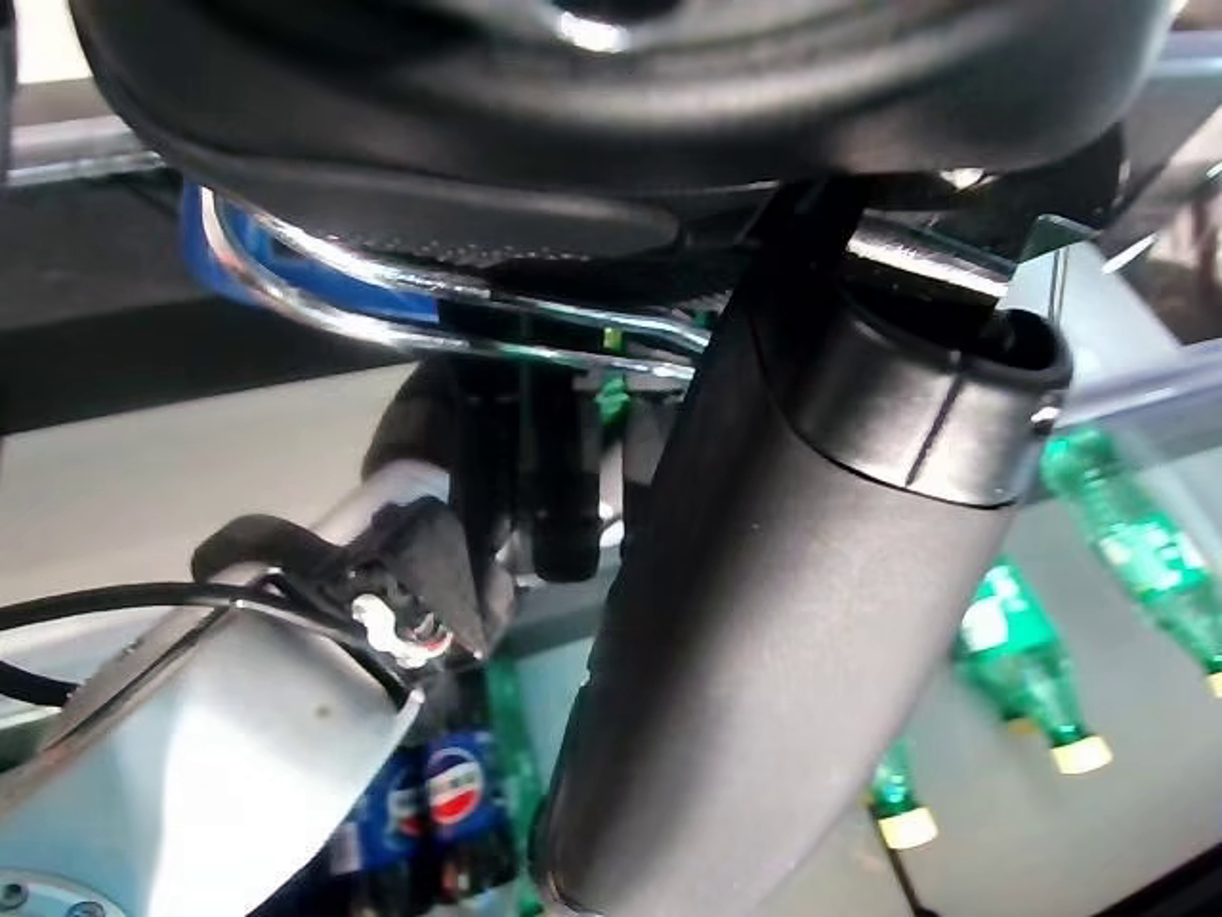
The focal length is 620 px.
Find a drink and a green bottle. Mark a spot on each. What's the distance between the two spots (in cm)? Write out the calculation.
Drink: at (472, 835), depth ≈ 44.7 cm
Green bottle: at (1148, 553), depth ≈ 45.4 cm
Difference in the image plane ≈ 53.0 cm
Depth difference = 45.4 - 44.7 = 0.7 cm
Total distance = √(difference in the image plane² + depth difference²) = √(53.0² + 0.7²) = 53.0 cm
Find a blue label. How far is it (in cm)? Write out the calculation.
Location: (461, 774)
Edge pixels: (428, 792), (495, 780)
Size in the image = √((495 - 428)² + (792 - 780)²) = 68 px
Real size ≈ 4.9 cm
Distance from the camera = focal length × real size / size in the image = 620 × 4.9 / 68 = 44.7 cm
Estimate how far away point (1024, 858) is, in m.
0.55
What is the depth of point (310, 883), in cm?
47.3
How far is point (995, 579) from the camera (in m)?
0.43
